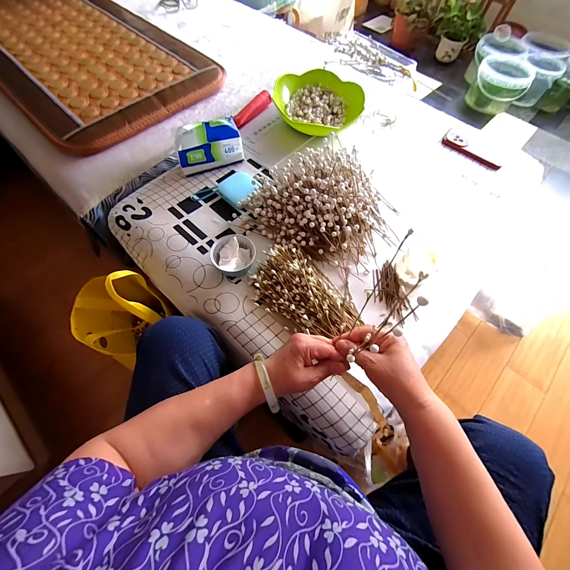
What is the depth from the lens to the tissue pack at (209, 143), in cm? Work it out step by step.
Edge pixels: (177, 154), (241, 136)
Real span across the line of sight ≈ 15.1 cm
Span in pixels = √((241 − 177)² + (154 − 136)²) = 66 px
Focal length ≈ 260 px
Distance = focal length × real span / span in pixels = 260 × 15.1 / 66 = 59.5 cm
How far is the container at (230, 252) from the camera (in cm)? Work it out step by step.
Edge pixels: (210, 255), (255, 255)
Real span across the line of sight ≈ 8.8 cm
Span in pixels = 255 − 210 = 45 px
Distance = focal length × real span / span in pixels = 260 × 8.8 / 45 = 50.8 cm
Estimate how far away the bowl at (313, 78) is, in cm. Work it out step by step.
Edge pixels: (272, 100), (365, 100)
Real span across the line of sight ≈ 24.9 cm
Span in pixels = 365 − 272 = 93 px
Distance = focal length × real span / span in pixels = 260 × 24.9 / 93 = 69.6 cm
